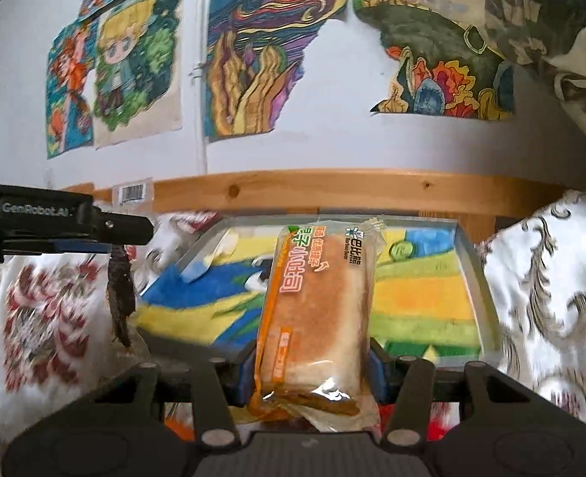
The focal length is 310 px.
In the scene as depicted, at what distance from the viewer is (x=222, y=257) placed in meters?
0.446

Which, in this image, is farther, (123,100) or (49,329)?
(123,100)

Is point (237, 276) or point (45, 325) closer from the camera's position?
point (45, 325)

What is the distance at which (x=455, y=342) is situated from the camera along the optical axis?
0.244 m

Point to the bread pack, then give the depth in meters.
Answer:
(316, 305), 0.128 meters

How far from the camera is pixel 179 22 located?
48.6cm

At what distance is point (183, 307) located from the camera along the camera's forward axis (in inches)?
13.93

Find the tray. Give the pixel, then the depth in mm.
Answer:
(472, 280), 299 mm

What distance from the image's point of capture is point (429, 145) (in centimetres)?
44.5

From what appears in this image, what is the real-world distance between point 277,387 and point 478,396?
72 mm

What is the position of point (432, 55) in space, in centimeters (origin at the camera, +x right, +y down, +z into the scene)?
(21.2, -29.4, 40.2)

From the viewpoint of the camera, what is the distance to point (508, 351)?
20.6cm

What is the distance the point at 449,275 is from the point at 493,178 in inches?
6.46

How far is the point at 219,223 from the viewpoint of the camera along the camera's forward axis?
47.9 cm

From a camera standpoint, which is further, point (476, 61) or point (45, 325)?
point (476, 61)

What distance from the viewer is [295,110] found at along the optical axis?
0.489m

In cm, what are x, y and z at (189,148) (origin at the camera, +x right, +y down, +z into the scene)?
(-19.3, -17.1, 55.5)

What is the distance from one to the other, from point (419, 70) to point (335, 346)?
468 millimetres

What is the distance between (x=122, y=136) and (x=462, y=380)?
71.1cm
